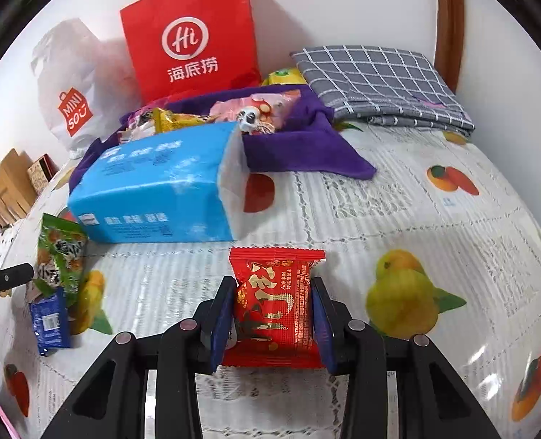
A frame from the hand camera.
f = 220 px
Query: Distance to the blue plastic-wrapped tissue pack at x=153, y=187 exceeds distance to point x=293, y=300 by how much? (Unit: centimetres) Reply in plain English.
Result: Compared with point x=293, y=300, the blue plastic-wrapped tissue pack at x=153, y=187 is farther from the lens by 2.6 cm.
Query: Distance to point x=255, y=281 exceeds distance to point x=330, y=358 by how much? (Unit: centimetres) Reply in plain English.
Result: Compared with point x=330, y=358, point x=255, y=281 is farther from the lens by 4.1 cm.
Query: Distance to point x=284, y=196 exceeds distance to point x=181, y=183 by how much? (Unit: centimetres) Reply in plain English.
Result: Compared with point x=181, y=183, point x=284, y=196 is farther from the lens by 6.3 cm.
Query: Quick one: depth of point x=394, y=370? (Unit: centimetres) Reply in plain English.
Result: Along the camera's viewing axis, point x=394, y=370 is 5.9 cm out.
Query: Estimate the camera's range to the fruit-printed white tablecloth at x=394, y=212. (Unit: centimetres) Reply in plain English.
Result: Looking through the camera, the fruit-printed white tablecloth at x=394, y=212 is about 16.4 cm away.
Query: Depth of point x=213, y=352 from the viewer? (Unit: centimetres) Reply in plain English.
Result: Point x=213, y=352 has a depth from the camera of 6.6 cm.
